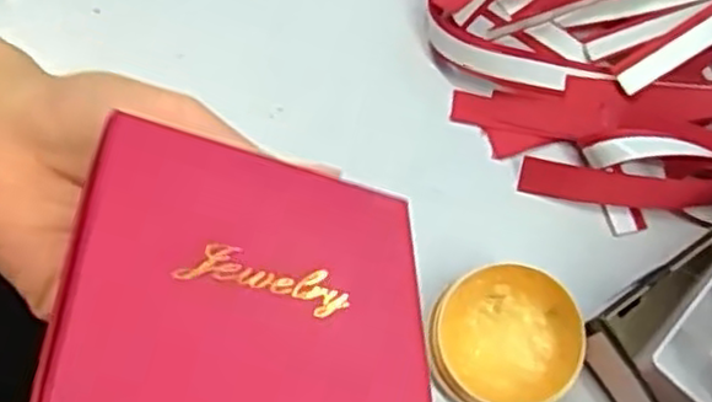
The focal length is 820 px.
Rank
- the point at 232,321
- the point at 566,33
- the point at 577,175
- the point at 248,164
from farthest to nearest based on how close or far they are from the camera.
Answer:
the point at 566,33
the point at 577,175
the point at 248,164
the point at 232,321

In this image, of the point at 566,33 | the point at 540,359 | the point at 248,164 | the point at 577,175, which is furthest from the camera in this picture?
the point at 566,33

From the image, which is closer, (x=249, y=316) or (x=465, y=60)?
(x=249, y=316)

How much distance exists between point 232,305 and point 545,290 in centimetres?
15.1

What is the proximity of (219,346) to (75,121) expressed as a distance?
0.092m

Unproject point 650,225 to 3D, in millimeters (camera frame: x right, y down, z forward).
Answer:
(123, 10, 346)

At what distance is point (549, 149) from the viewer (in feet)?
1.153

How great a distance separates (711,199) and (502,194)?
0.084m

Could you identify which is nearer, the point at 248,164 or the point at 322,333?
the point at 322,333

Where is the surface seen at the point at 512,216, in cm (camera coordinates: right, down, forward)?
(6.5, 0.7, 34.1)

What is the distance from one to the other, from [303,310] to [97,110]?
0.090m

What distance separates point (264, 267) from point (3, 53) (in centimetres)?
12.2

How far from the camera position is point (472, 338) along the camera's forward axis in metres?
0.307

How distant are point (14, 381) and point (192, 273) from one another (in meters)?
0.233

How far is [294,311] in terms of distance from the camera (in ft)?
0.656

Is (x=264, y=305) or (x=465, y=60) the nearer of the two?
(x=264, y=305)

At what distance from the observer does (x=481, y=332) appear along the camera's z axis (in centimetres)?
30.7

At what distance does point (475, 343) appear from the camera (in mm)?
306

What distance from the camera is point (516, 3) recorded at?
0.375 metres

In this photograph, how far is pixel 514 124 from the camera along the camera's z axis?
35.5 cm

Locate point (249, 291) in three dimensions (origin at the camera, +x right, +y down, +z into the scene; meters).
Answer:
(-0.025, 0.022, 0.197)

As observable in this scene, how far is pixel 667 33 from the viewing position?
360 millimetres

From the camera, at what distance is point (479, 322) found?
30.8 cm
